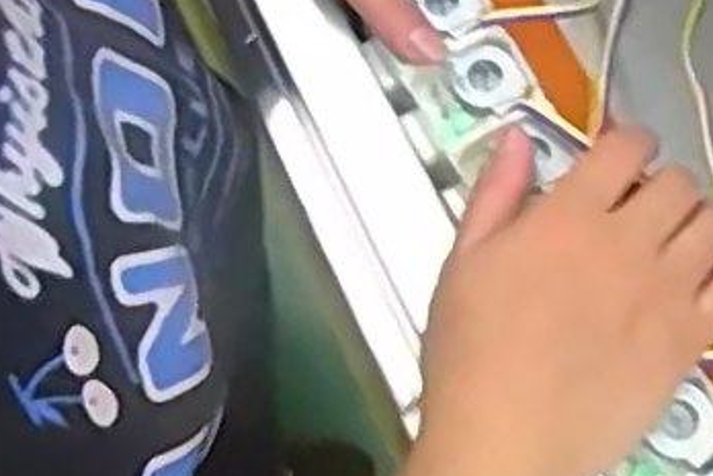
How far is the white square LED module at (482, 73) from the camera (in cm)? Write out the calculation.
Edge pixels: (470, 35), (514, 108)
Physical size: about 3.2 cm
Size in the image = sqrt((514 - 470)^2 + (108 - 35)^2) = 85 px
Focal length: about 1150 px
Distance = focal length * physical size / size in the image = 1150 * 3.2 / 85 = 43.3 cm
